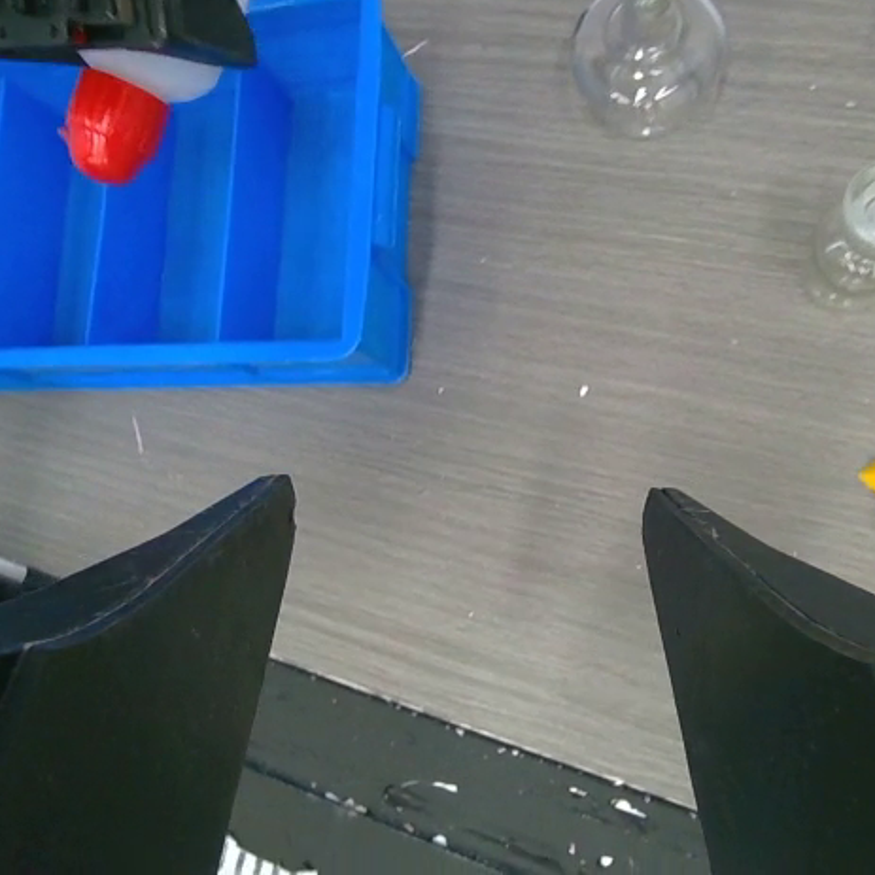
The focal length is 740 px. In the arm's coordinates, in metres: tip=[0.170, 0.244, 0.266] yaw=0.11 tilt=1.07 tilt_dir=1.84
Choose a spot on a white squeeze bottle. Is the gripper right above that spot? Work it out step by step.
White squeeze bottle: pixel (125, 91)
Where the gripper would land: (604, 536)
Error right in the picture ≈ -0.155 m
Error up in the picture ≈ 0.161 m
Picture right, in the arm's axes = (cos(yaw), sin(yaw)) = (cos(0.11), sin(0.11)) = (0.994, 0.110)
Picture up, in the arm's axes = (-sin(yaw), cos(yaw)) = (-0.110, 0.994)
Move = error right × picture right + error up × picture up = -0.155 × (0.994, 0.110) + 0.161 × (-0.110, 0.994) = (-0.172, 0.143) m
New position = tip + move = (0.170, 0.244) + (-0.172, 0.143) = (-0.002, 0.387) m
Length of the move = √((-0.172)² + 0.143²) = 0.224 m
Lined up (within 0.02 m)? 0.224 ≥ 0.02, so no
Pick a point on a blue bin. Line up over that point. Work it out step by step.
Blue bin: pixel (246, 261)
Where the gripper would land: (604, 536)
Error right in the picture ≈ -0.193 m
Error up in the picture ≈ 0.152 m
Picture right, in the arm's axes = (cos(yaw), sin(yaw)) = (cos(0.11), sin(0.11)) = (0.994, 0.110)
Picture up, in the arm's axes = (-sin(yaw), cos(yaw)) = (-0.110, 0.994)
Move = error right × picture right + error up × picture up = -0.193 × (0.994, 0.110) + 0.152 × (-0.110, 0.994) = (-0.209, 0.130) m
New position = tip + move = (0.170, 0.244) + (-0.209, 0.130) = (-0.039, 0.374) m
Length of the move = √((-0.209)² + 0.130²) = 0.246 m
Lined up before the move (within 0.02 m)? 0.246 ≥ 0.02, so no
